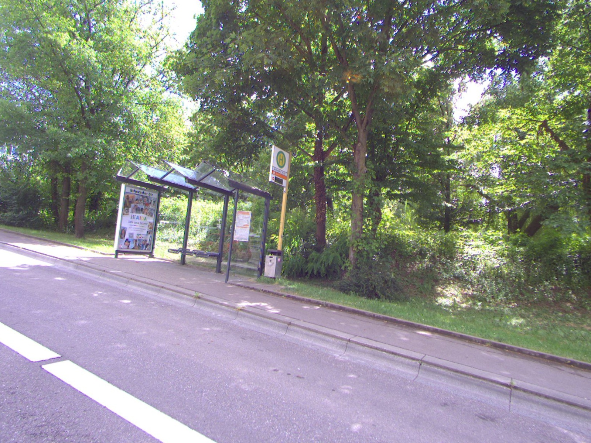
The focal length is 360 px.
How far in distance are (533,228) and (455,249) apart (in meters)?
11.4

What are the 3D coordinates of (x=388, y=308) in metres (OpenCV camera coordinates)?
(1.91, 1.73, 7.45)

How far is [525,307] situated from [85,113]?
17.4m

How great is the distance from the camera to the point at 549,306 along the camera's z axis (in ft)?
31.3

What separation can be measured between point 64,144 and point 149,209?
4.37 m

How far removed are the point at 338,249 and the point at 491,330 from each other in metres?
6.56

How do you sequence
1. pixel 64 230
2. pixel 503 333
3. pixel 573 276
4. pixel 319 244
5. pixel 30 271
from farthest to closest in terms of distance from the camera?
pixel 64 230, pixel 319 244, pixel 573 276, pixel 30 271, pixel 503 333

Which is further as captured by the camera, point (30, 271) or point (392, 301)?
point (392, 301)

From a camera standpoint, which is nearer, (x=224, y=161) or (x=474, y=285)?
(x=474, y=285)

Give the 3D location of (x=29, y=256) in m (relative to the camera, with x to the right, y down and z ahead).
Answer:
(-7.24, 0.90, 9.90)

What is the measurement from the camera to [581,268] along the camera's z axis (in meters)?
11.0

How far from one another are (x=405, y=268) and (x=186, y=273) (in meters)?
7.23

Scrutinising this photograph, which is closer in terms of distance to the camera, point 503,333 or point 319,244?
point 503,333

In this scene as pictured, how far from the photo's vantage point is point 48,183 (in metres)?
22.6

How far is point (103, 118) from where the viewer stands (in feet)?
52.1

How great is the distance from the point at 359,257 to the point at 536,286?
5.48 m

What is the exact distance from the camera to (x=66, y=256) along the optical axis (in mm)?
9848

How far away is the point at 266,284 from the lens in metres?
9.22

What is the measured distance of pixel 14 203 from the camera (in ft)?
59.4

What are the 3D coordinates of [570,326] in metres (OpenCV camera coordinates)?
(6.37, 2.34, 8.37)

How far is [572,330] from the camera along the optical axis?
7.86 m

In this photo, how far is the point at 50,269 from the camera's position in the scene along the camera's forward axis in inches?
330

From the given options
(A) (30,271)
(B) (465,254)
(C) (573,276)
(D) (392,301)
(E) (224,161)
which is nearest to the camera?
(A) (30,271)
